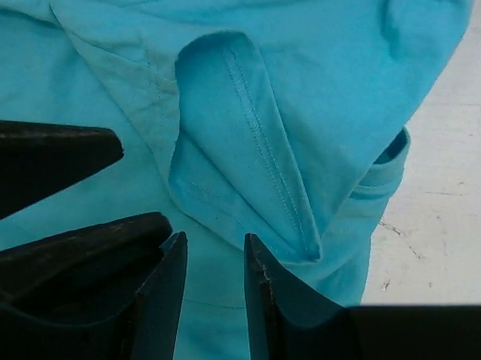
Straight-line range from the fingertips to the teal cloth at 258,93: 8.7 cm.
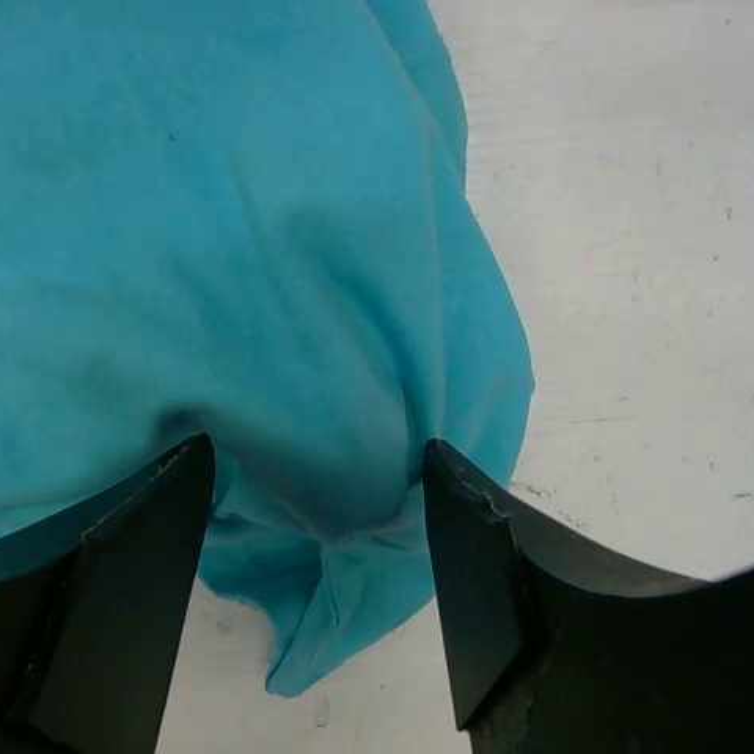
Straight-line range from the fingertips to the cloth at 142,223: 6.9 cm.
